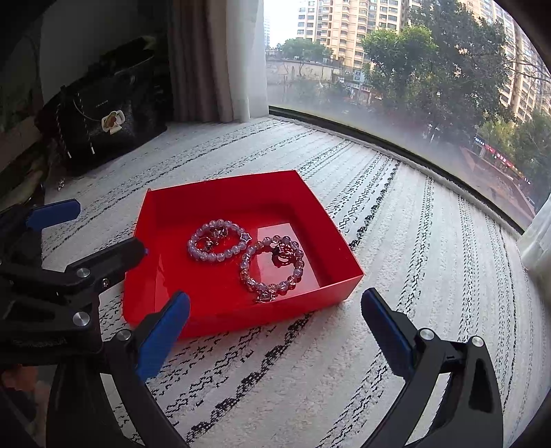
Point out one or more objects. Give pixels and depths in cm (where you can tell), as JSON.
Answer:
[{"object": "black handbag", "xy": [103, 117]}, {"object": "white ribbed rug", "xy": [413, 276], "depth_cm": 22.7}]

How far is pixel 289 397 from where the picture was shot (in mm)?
137

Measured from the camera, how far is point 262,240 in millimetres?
246

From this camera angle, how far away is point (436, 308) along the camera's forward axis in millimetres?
191

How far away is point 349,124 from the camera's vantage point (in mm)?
547

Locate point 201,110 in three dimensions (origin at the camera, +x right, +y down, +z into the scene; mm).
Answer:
(-230, -379, 573)

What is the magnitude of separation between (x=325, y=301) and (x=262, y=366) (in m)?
0.08

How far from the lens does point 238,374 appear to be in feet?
0.49

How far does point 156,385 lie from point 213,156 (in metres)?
0.42

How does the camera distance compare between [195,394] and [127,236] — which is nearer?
[195,394]

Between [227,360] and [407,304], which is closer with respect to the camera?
[227,360]

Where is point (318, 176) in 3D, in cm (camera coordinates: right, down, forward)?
(8.1, -9.7, 37.5)

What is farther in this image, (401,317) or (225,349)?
(225,349)

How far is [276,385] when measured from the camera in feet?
0.47

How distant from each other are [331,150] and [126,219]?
0.45 metres

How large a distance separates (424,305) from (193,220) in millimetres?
318

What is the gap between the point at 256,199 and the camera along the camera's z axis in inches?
11.50

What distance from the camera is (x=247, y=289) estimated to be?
21.1cm
